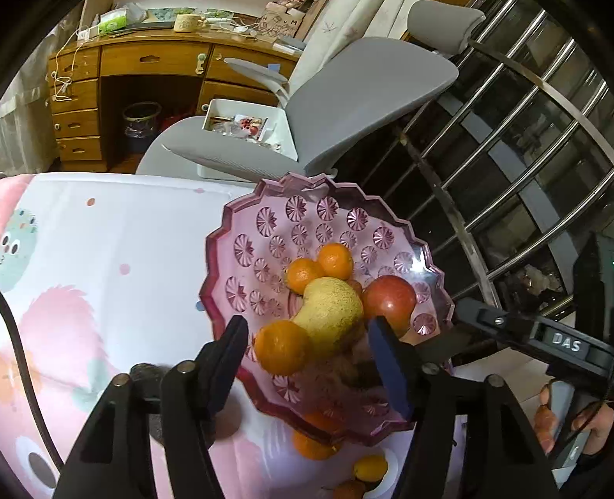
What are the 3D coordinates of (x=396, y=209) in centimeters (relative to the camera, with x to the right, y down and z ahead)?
(24.8, -11.3, 62.8)

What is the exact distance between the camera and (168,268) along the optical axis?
0.211 m

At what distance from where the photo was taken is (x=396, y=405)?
0.067m

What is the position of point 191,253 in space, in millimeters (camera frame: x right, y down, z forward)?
(-121, 3, 231)

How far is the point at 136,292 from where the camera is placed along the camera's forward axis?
0.183m

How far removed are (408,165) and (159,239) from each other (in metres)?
0.606

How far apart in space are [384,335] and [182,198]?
26.8cm

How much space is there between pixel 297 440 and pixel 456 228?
1.580ft

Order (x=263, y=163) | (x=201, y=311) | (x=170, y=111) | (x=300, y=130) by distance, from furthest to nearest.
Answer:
(x=170, y=111), (x=300, y=130), (x=263, y=163), (x=201, y=311)

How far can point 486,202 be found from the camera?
1.263ft

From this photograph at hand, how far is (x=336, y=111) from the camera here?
463mm

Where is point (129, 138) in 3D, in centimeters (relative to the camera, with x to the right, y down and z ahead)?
(-94.4, -60.9, 92.3)

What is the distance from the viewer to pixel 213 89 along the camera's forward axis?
73.9 cm

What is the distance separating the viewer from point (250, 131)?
26.01 inches

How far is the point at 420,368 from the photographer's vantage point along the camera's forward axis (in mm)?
70

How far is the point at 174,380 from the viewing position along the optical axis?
0.204 ft

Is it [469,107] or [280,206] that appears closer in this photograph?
[280,206]

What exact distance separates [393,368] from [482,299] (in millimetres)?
427

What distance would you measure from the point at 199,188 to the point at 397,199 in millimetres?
525

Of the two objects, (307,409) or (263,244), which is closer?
(307,409)

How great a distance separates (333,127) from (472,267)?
1.309 ft

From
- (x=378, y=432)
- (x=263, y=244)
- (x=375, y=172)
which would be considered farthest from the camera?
(x=375, y=172)

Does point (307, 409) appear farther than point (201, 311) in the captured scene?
No
